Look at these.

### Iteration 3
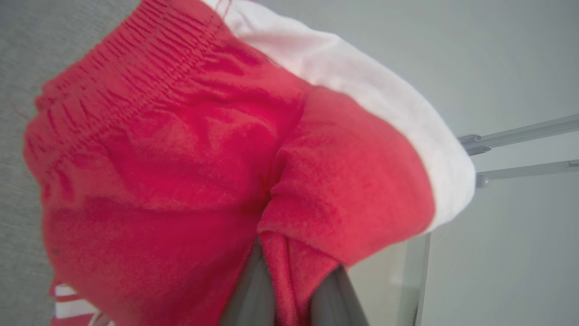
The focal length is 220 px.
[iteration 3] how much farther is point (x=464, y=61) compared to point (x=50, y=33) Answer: 32.0 centimetres

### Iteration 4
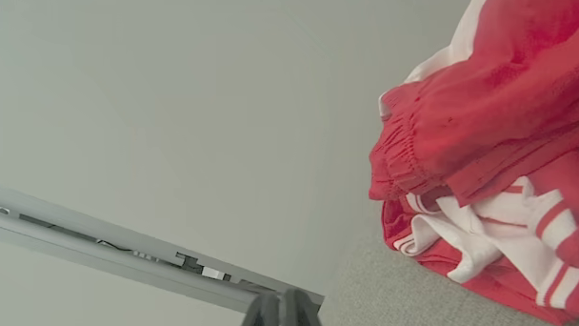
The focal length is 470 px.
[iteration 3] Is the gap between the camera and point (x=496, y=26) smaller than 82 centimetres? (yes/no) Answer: yes
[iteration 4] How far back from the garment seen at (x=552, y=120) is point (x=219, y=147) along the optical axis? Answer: 49.8 centimetres
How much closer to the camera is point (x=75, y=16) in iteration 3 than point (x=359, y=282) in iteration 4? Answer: 25.6 centimetres
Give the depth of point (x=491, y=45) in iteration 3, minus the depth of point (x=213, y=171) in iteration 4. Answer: -31.8 centimetres
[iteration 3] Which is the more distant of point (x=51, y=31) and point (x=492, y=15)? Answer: point (x=492, y=15)
